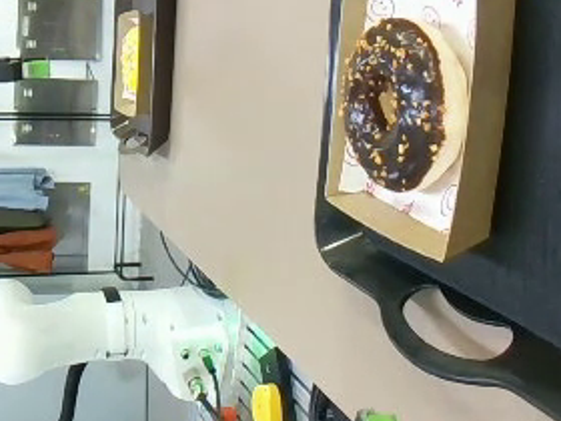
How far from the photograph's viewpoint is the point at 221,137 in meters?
0.751

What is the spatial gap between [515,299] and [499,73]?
10.8 centimetres

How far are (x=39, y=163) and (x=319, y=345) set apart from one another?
14.171 ft

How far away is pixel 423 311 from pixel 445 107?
0.387 ft

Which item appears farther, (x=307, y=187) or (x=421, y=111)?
(x=307, y=187)

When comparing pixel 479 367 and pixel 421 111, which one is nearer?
pixel 479 367

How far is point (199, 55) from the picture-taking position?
81.8 cm

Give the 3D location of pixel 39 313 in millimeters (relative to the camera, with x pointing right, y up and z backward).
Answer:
(-356, -154, -1030)

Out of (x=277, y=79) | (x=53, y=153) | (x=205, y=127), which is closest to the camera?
(x=277, y=79)

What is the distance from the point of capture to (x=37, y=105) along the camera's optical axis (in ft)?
14.793

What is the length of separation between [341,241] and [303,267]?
0.349ft

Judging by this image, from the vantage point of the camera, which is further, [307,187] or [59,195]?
[59,195]

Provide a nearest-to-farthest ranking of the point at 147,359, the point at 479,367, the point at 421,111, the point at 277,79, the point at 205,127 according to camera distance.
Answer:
1. the point at 479,367
2. the point at 421,111
3. the point at 277,79
4. the point at 205,127
5. the point at 147,359

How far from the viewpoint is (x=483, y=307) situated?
1.204 ft

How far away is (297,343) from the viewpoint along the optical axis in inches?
22.99

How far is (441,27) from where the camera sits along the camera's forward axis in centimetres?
35.3

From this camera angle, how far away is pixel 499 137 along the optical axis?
0.348 meters

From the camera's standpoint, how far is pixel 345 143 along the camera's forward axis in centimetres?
44.5

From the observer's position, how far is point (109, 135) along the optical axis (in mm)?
4690

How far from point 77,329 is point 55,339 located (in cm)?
3.7

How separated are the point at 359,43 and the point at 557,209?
0.161 meters

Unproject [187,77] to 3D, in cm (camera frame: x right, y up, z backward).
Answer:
(-10.9, 16.1, -86.1)

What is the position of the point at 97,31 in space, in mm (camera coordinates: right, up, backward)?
(-1185, 1198, -4610)
